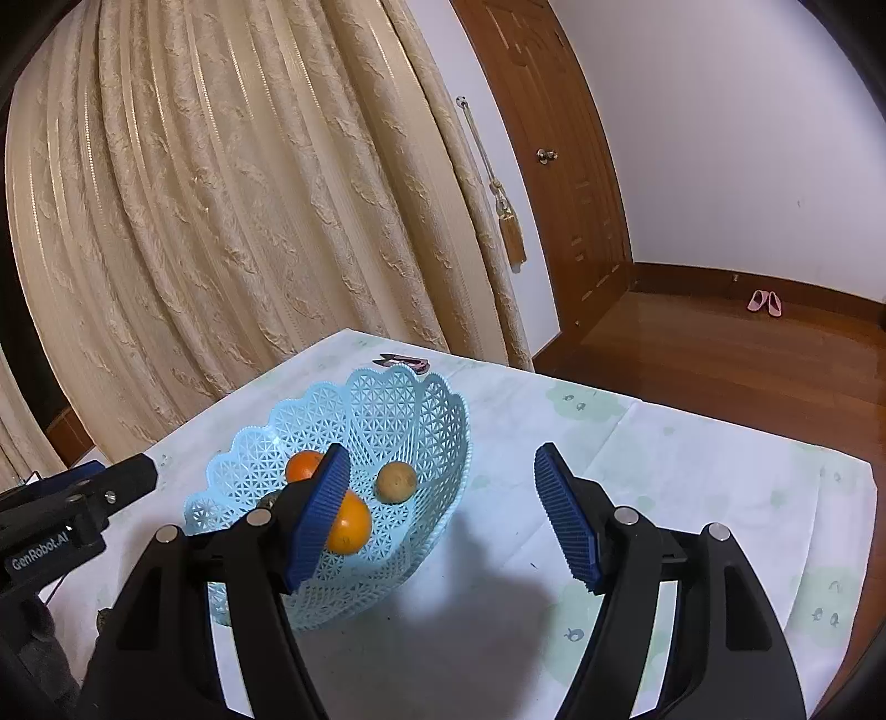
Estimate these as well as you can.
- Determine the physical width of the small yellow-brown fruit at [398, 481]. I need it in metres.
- 0.026 metres.
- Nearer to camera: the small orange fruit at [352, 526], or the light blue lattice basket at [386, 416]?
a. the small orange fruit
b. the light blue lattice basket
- a. the small orange fruit
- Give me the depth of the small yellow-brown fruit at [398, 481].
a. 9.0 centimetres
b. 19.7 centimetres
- b. 19.7 centimetres
